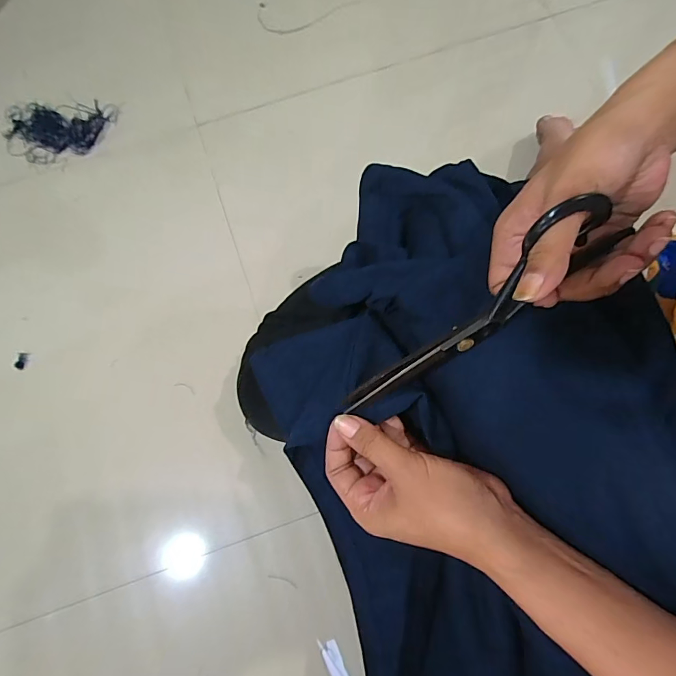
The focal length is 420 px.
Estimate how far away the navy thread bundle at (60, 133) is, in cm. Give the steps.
Opposite edges: (7, 120), (117, 116)
True size ≈ 16.7 cm
Size in pixels = √((117 − 7)² + (120 − 116)²) = 110 px
Distance from the camera = focal length × true size / size in pixels = 420 × 16.7 / 110 = 63.8 cm
